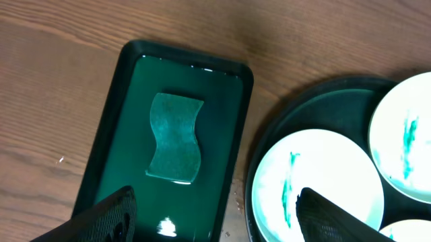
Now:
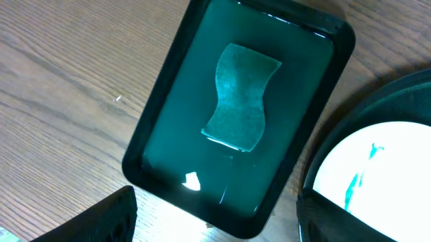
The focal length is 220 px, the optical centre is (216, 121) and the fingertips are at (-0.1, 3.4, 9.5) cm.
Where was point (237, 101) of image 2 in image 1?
[172, 140]
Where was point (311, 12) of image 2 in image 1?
[216, 59]
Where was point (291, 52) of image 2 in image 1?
[210, 91]
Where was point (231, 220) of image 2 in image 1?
out of view
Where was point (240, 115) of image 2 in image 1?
[177, 151]
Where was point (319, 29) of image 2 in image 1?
[228, 70]
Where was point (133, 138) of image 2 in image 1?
[79, 195]
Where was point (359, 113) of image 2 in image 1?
[274, 130]
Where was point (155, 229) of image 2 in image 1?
out of view
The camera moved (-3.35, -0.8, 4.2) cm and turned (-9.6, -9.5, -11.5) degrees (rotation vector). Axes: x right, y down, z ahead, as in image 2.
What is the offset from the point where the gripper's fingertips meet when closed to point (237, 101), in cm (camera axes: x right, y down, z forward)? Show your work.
Match in image 1: (172, 140)
Lens distortion: small
Corrected for the turn = (172, 140) rotated by (9.6, 9.5, 11.5) degrees = (210, 98)
Parallax in x = 210 - 237 = -27 px
Pixels from centre = 210 - 216 = -6 px
Depth = (focal length * move right - pixels from centre * move ahead) / parallax = (220 * (-3.35) - (-6) * 4.2) / (-27) = (-737 - (-25.2)) / (-27) = -711.8 / (-27) = 26.4 cm
Right of the camera = (x - centre x) * depth / focal length = (237 - 216) * 26.4 / 220 = 2.5 cm
Down from the camera = (y - centre y) * depth / focal length = (101 - 121) * 26.4 / 220 = -2.4 cm
From the fingertips = (right, down, depth) - fingertips = (2.5, -2.4, 26.4) - (-0.1, 3.4, 9.5) = (2.6, -5.8, 16.9) cm
Is that point where the fingertips would close? no
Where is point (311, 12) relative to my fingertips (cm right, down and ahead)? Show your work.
Match in image 1: (216, 59)
Lens distortion: small
Corrected for the turn = (216, 59) rotated by (9.6, 9.5, 11.5) degrees = (271, 21)
Parallax in x = 271 - 311 = -40 px
Pixels from centre = 271 - 216 = 55 px
Depth = (focal length * move right - pixels from centre * move ahead) / parallax = (220 * (-3.35) - 55 * 4.2) / (-40) = (-737 - 231) / (-40) = -968 / (-40) = 24.2 cm
Right of the camera ≈ 10.6 cm
Down from the camera ≈ -12.2 cm
From the fingertips = (right, down, depth) - fingertips = (10.6, -12.2, 24.2) - (-0.1, 3.4, 9.5) = (10.7, -15.6, 14.7) cm
Is that point where the fingertips would close? no
